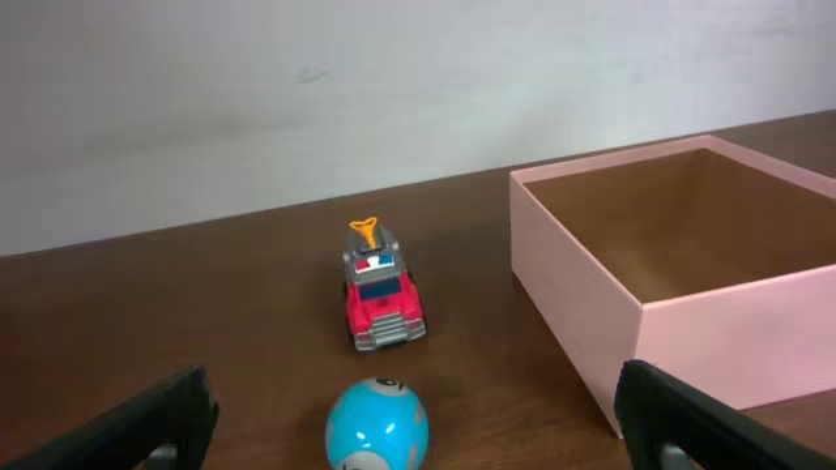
If y counts upward from the bottom of the image, does max(y of the red toy truck, y of the blue ball) equal the y of the red toy truck? Yes.
Suppose the blue ball and the red toy truck were aligned directly in front of the lens, one behind the other. Which would hide the other, the red toy truck or the blue ball? The blue ball.
